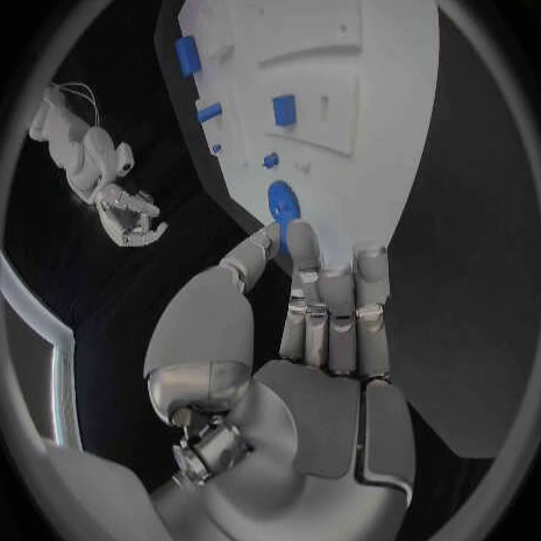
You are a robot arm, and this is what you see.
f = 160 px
| distance from camera to pixel column 393, row 276 (m) | 0.146 |
| distance from camera to pixel column 273, row 182 (m) | 0.213 |
| pixel column 190, row 173 z-depth (m) | 0.995 |
| measured depth of pixel column 264, row 205 (m) | 0.291 |
| distance pixel column 275, row 163 to pixel column 235, row 155 (m) | 0.107 |
